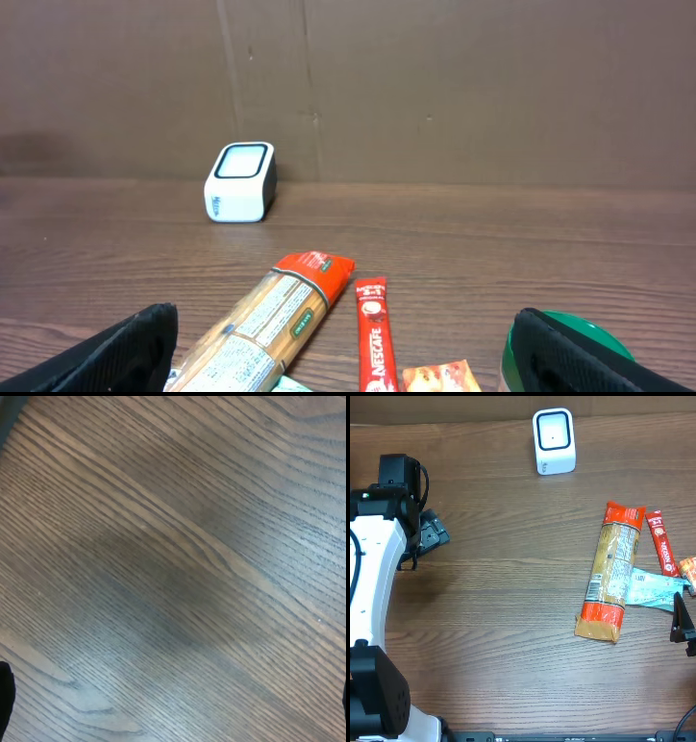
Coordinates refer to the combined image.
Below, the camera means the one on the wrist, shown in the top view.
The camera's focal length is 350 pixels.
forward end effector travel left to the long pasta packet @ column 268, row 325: 14.8 centimeters
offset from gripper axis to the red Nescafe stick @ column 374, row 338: Right: 2.5 centimeters and down: 17.1 centimeters
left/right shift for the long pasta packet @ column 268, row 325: Left: 6.4 centimeters
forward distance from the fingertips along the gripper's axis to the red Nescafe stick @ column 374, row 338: 15.7 centimeters
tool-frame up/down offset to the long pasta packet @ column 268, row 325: Down: 14.7 centimeters
